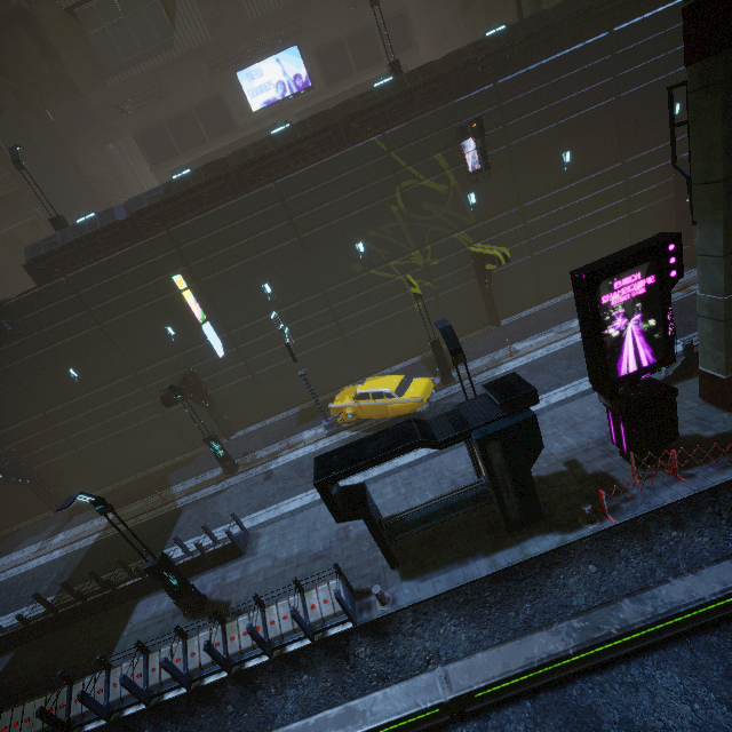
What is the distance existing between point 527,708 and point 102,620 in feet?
46.8

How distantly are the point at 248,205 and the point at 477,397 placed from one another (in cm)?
1544

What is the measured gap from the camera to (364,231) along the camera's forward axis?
20031 millimetres

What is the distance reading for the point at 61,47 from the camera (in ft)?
96.7

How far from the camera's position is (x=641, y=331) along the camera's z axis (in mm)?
8961

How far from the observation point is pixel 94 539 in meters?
18.5

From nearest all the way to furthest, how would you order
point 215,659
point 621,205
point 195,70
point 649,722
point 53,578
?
1. point 649,722
2. point 215,659
3. point 53,578
4. point 621,205
5. point 195,70

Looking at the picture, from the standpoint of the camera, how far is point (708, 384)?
11.0 meters

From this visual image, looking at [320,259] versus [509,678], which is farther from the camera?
[320,259]

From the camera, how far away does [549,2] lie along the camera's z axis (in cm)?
2689

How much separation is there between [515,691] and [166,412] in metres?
21.5

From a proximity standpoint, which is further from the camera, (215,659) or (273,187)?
(273,187)

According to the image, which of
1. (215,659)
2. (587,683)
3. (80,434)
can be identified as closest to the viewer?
(587,683)

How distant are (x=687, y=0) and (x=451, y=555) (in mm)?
13855

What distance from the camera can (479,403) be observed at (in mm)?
9875

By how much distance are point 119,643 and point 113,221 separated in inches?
733

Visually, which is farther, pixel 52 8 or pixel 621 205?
pixel 52 8

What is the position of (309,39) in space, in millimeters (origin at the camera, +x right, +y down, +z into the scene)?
(-4423, -25511, 28594)

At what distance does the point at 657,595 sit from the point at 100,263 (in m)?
25.1

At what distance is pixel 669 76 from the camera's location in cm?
1877

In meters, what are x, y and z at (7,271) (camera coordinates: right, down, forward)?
(-31.15, -8.20, 31.80)

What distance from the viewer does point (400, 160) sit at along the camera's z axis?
18.8 m

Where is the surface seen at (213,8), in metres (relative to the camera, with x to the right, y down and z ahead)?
(-11.43, -26.75, 27.39)
